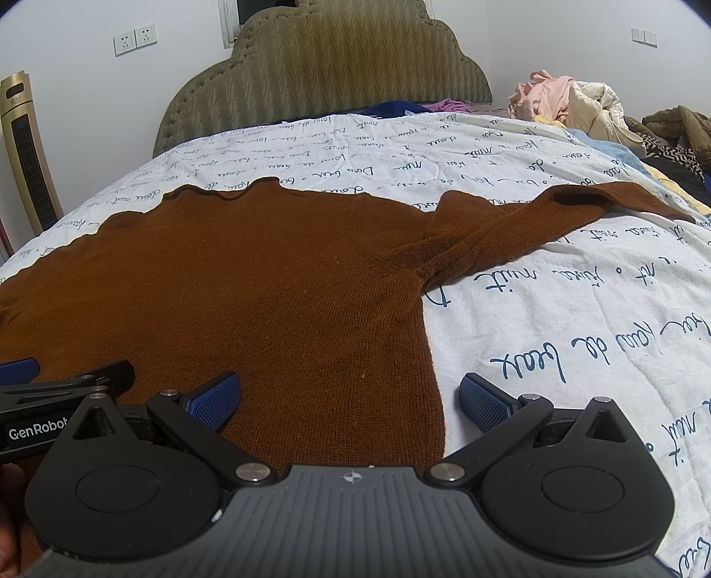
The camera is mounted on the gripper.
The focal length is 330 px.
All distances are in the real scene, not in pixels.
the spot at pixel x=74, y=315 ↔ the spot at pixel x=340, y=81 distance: 150.0 cm
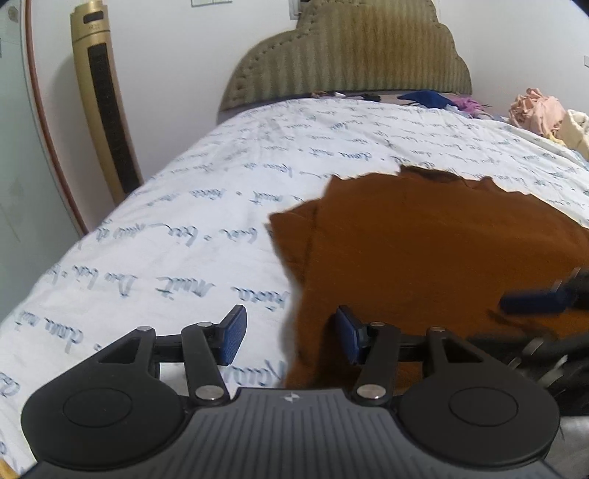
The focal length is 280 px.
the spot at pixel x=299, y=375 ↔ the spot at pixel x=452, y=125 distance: 70.2 cm
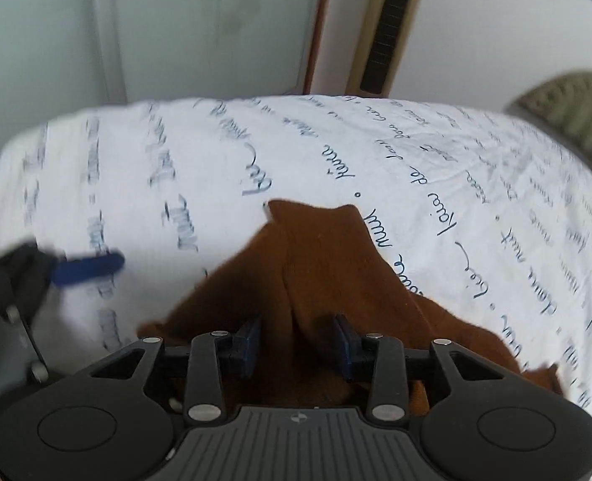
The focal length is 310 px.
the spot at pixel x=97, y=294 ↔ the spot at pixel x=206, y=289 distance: 8.4 cm
